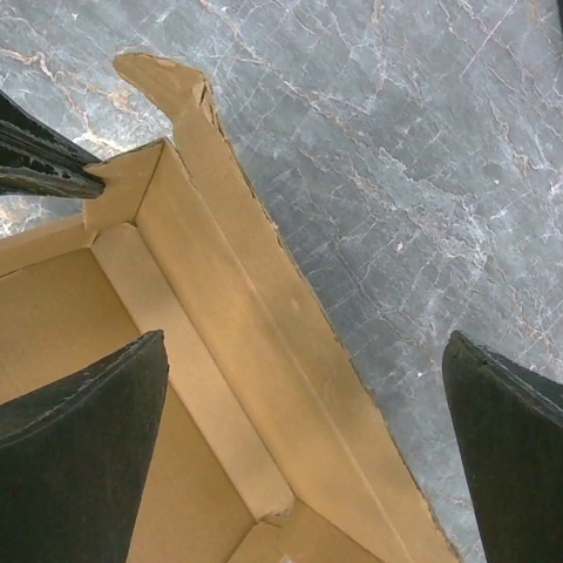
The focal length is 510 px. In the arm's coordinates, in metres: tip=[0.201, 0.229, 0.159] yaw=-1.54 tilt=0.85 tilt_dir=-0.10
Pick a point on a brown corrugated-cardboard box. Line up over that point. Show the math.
Brown corrugated-cardboard box: at (279, 483)
Where the gripper would land: (298, 333)
Gap right in the image ≈ 0.007 m (measured parallel to the ground, though from here the point appears left of the landing spot)
Gap up in the image ≈ -0.110 m
Image right, in the arm's axes = (cos(yaw), sin(yaw)) = (cos(-1.54), sin(-1.54)) = (0.031, -1.000)
Image up, in the arm's axes = (-sin(yaw), cos(yaw)) = (1.000, 0.031)
Move = gap right × image right + gap up × image up = 0.007 × (0.031, -1.000) + (-0.110) × (1.000, 0.031) = (-0.110, -0.010) m
Target = tip + move = (0.201, 0.229) + (-0.110, -0.010) = (0.091, 0.219) m
Distance to move = √((-0.110)² + (-0.010)²) = 0.110 m
Lined up already (within 0.02 m)? 0.110 ≥ 0.02, so no
